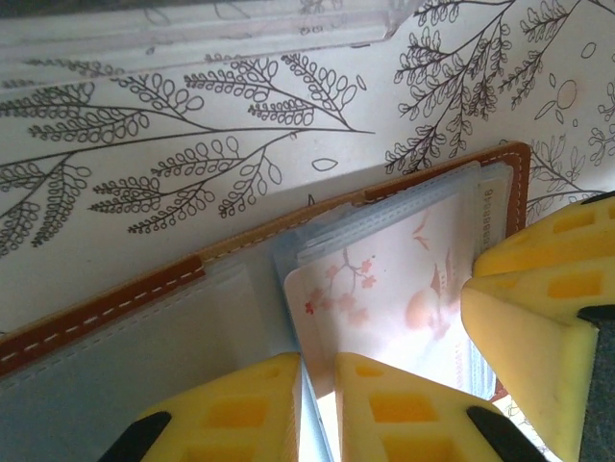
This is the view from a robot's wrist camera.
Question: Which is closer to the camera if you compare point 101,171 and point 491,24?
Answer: Point 101,171

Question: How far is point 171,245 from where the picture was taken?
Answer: ~8.0 centimetres

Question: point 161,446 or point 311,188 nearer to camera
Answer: Point 161,446

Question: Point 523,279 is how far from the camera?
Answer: ~8.6 centimetres

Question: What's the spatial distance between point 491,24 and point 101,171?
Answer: ~9.9 centimetres

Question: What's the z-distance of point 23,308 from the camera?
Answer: ~7.1 centimetres

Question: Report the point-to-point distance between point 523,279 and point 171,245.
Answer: ~8.0 centimetres

